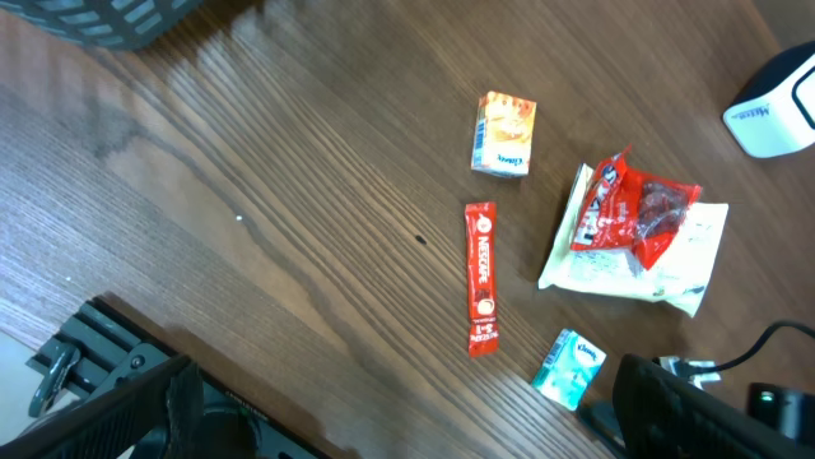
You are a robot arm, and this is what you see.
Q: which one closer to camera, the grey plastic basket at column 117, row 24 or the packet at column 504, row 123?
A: grey plastic basket
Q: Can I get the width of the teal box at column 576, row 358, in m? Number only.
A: 0.055
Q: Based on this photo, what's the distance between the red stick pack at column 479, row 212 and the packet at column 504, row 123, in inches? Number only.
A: 3.5
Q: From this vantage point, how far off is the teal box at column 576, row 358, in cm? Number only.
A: 44.3
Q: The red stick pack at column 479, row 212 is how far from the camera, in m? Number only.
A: 0.413
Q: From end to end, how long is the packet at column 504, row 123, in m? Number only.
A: 0.077
